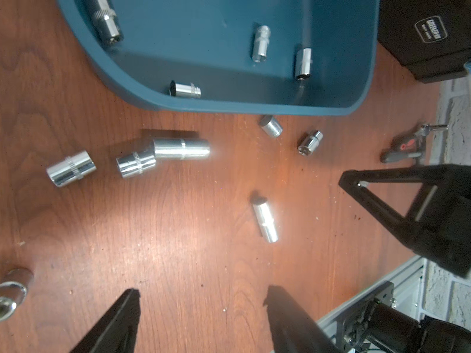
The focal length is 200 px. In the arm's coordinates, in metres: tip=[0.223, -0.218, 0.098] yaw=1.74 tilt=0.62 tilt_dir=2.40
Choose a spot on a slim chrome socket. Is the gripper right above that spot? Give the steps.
Slim chrome socket: pixel (136, 163)
Where the gripper would land: (156, 231)
Offset right in the image ~ -0.018 m
Offset up in the image ~ 0.056 m
Image right, in the arm's axes = (cos(yaw), sin(yaw)) = (cos(1.74), sin(1.74)) = (-0.168, 0.986)
Image up, in the arm's axes = (-sin(yaw), cos(yaw)) = (-0.986, -0.168)
Move = offset right * image right + offset up * image up = -0.018 * (-0.168, 0.986) + 0.056 * (-0.986, -0.168) = (-0.052, -0.027) m
New position = tip + move = (0.223, -0.218) + (-0.052, -0.027) = (0.171, -0.245) m
Length of the move = sqrt((-0.052)**2 + (-0.027)**2) = 0.059 m
Lined up (within 0.02 m)? 0.059 >= 0.02, so no
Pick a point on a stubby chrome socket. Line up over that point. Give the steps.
Stubby chrome socket: pixel (102, 13)
Where the gripper would land: (156, 231)
Offset right in the image ~ -0.035 m
Offset up in the image ~ 0.142 m
Image right, in the arm's axes = (cos(yaw), sin(yaw)) = (cos(1.74), sin(1.74)) = (-0.168, 0.986)
Image up, in the arm's axes = (-sin(yaw), cos(yaw)) = (-0.986, -0.168)
Move = offset right * image right + offset up * image up = -0.035 * (-0.168, 0.986) + 0.142 * (-0.986, -0.168) = (-0.134, -0.058) m
New position = tip + move = (0.223, -0.218) + (-0.134, -0.058) = (0.089, -0.276) m
Length of the move = sqrt((-0.134)**2 + (-0.058)**2) = 0.146 m
Lined up already (within 0.02 m)? 0.146 >= 0.02, so no
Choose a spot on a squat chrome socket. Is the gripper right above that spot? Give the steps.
Squat chrome socket: pixel (69, 171)
Where the gripper would land: (156, 231)
Offset right in the image ~ -0.058 m
Offset up in the image ~ 0.052 m
Image right, in the arm's axes = (cos(yaw), sin(yaw)) = (cos(1.74), sin(1.74)) = (-0.168, 0.986)
Image up, in the arm's axes = (-sin(yaw), cos(yaw)) = (-0.986, -0.168)
Move = offset right * image right + offset up * image up = -0.058 * (-0.168, 0.986) + 0.052 * (-0.986, -0.168) = (-0.042, -0.066) m
New position = tip + move = (0.223, -0.218) + (-0.042, -0.066) = (0.181, -0.284) m
Length of the move = sqrt((-0.042)**2 + (-0.066)**2) = 0.078 m
Lined up (within 0.02 m)? 0.078 >= 0.02, so no
